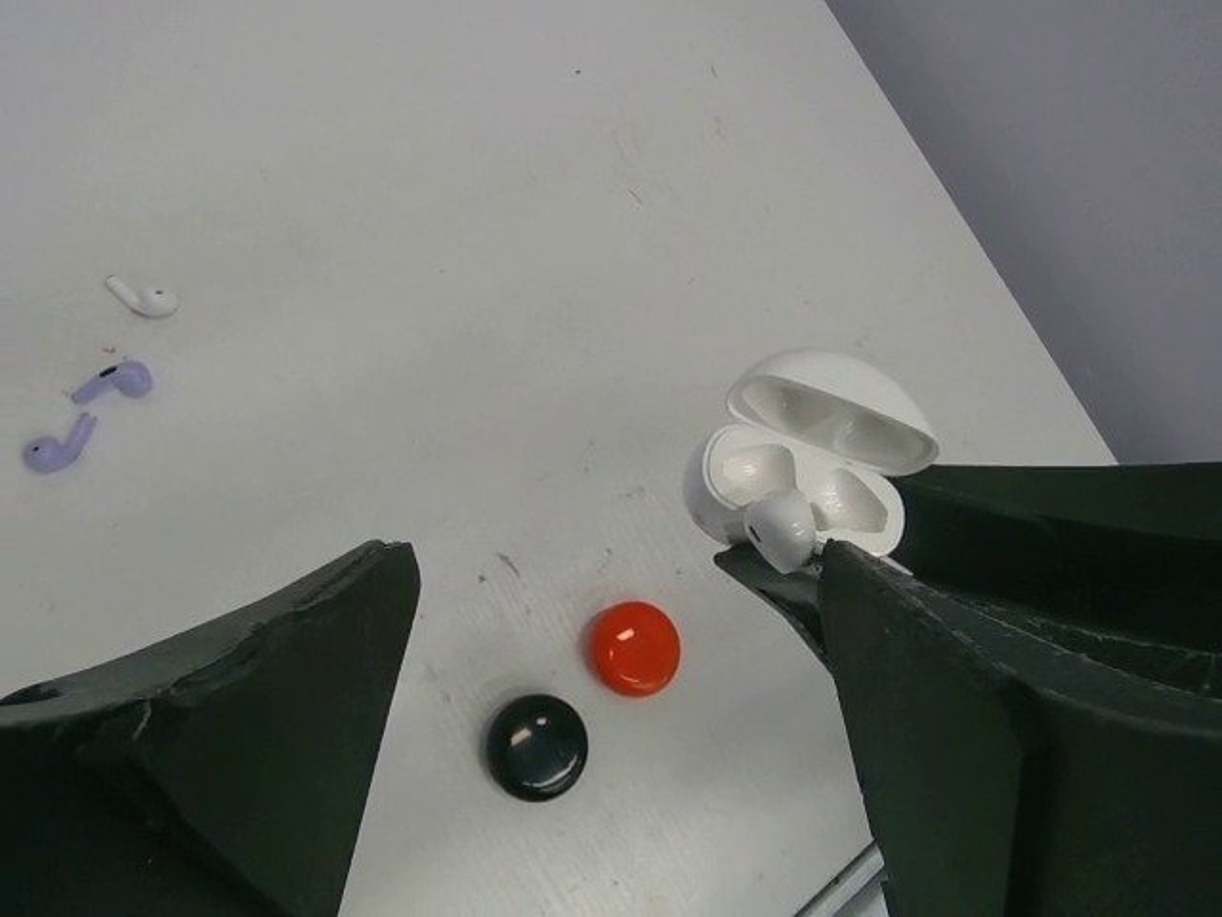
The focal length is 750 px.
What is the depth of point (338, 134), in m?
0.43
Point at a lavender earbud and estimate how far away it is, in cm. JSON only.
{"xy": [44, 457], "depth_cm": 32.2}
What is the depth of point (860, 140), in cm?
60.5
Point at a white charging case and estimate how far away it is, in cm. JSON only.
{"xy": [829, 428], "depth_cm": 16.2}
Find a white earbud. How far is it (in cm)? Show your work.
Pixel: (155, 304)
Edges: (110, 291), (175, 307)
Apparent span = √((175 - 110)² + (307 - 291)²) = 67 px
True span ≈ 3.1 cm
Depth = focal length × true span / apparent span = 750 × 3.1 / 67 = 34.7 cm
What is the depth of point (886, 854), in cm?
11.1
